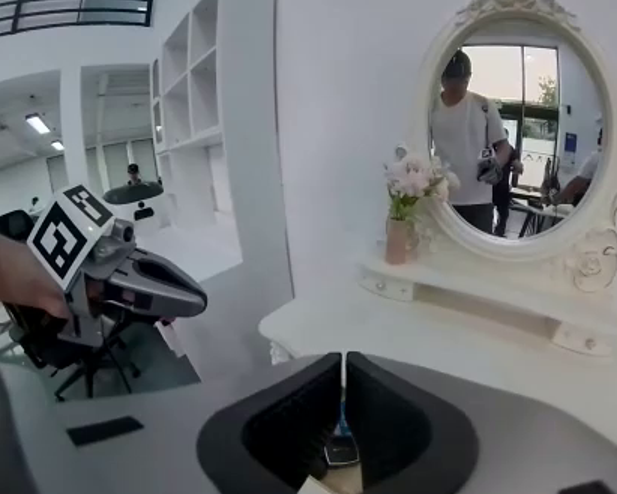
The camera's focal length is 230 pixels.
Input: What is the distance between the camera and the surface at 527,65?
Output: Around 29 centimetres.
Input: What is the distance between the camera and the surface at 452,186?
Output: Around 54 centimetres.
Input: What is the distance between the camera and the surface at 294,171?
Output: Around 91 centimetres.
